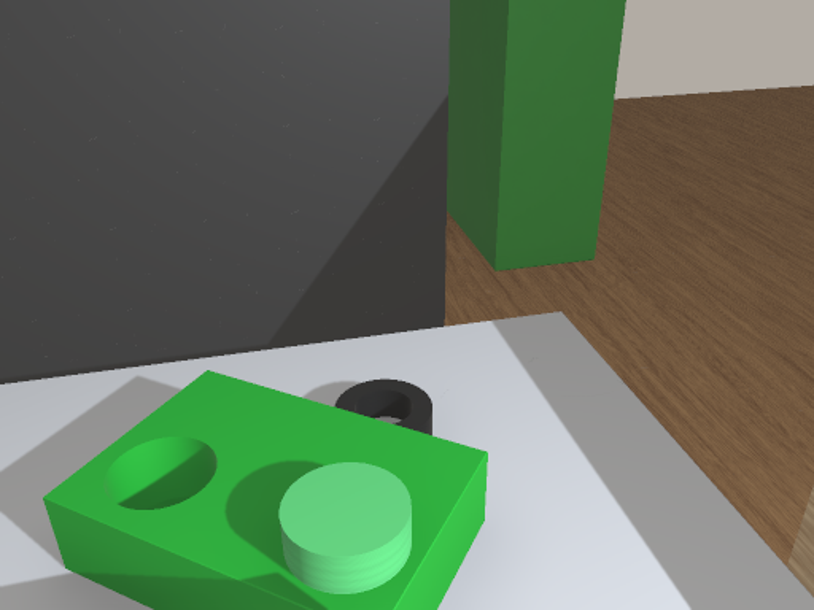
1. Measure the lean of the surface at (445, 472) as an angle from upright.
90 deg
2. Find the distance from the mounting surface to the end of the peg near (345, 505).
0.7 inches
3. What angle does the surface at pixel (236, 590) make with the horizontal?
90 deg
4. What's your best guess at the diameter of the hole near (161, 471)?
1.9 inches
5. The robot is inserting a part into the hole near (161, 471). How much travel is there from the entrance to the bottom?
1.5 inches
